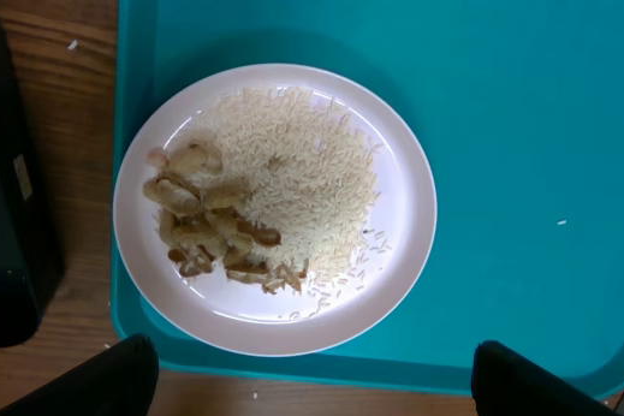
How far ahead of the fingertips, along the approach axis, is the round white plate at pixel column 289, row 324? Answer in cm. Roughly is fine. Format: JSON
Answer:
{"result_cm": 14}
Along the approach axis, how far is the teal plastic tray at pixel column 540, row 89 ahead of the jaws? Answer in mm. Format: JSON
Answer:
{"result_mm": 167}
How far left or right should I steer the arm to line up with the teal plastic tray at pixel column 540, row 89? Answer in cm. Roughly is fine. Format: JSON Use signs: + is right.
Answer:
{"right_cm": 13}
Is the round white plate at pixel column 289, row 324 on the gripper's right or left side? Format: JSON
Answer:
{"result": "left"}
